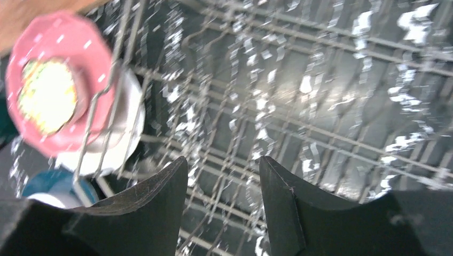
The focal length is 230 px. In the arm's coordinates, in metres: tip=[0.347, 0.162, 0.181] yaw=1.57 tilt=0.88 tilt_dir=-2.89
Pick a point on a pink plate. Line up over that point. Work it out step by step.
Pink plate: pixel (62, 36)
Spot straight below the gripper: (260, 140)
Error right in the picture ≈ -0.268 m
Error up in the picture ≈ 0.148 m
Picture right, in the arm's axes = (cos(yaw), sin(yaw)) = (cos(1.57), sin(1.57)) = (0.001, 1.000)
Picture up, in the arm's axes = (-sin(yaw), cos(yaw)) = (-1.000, 0.001)
Move = error right · picture right + error up · picture up = -0.268 · (0.001, 1.000) + 0.148 · (-1.000, 0.001) = (-0.148, -0.268) m
Target = tip + move = (0.347, 0.162) + (-0.148, -0.268) = (0.199, -0.106) m
Length of the move = √((-0.148)² + (-0.268)²) = 0.306 m
Lined up to begin with (within 0.02 m)? 0.306 ≥ 0.02, so no
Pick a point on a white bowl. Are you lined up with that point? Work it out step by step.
White bowl: pixel (129, 104)
Spot straight below the gripper: (260, 140)
Error right in the picture ≈ -0.171 m
Error up in the picture ≈ 0.050 m
Picture right, in the arm's axes = (cos(yaw), sin(yaw)) = (cos(1.57), sin(1.57)) = (0.001, 1.000)
Picture up, in the arm's axes = (-sin(yaw), cos(yaw)) = (-1.000, 0.001)
Move = error right · picture right + error up · picture up = -0.171 · (0.001, 1.000) + 0.050 · (-1.000, 0.001) = (-0.050, -0.171) m
Target = tip + move = (0.347, 0.162) + (-0.050, -0.171) = (0.297, -0.009) m
Length of the move = √((-0.050)² + (-0.171)²) = 0.178 m
Lined up (within 0.02 m)? 0.178 ≥ 0.02, so no
